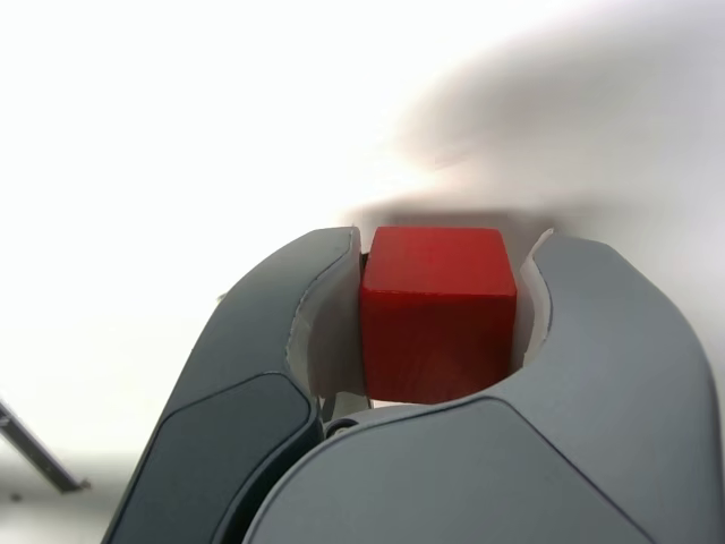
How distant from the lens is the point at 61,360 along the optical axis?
0.240 metres

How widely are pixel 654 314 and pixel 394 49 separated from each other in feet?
0.385

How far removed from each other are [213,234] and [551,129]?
5.50 inches

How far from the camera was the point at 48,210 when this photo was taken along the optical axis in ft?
0.644

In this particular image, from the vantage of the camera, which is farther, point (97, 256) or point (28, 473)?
point (28, 473)

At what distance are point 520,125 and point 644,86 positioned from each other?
4.0cm

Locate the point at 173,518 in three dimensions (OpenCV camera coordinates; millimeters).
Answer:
(-24, 32, 57)

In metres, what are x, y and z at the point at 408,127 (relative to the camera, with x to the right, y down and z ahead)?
(0.018, -0.053, 0.160)

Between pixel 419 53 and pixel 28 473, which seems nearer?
pixel 419 53

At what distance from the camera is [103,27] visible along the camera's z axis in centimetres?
15.7

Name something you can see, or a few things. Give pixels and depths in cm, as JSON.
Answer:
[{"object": "red cube", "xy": [437, 329], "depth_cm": 11.7}]

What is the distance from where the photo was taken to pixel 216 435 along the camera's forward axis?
0.067 meters

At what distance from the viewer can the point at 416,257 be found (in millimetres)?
128

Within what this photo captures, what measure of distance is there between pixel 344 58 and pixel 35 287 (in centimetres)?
18.8

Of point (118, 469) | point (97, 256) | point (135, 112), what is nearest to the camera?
point (135, 112)

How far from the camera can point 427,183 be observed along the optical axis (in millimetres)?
169

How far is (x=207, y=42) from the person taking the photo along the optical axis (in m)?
0.155

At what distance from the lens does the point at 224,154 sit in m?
0.174
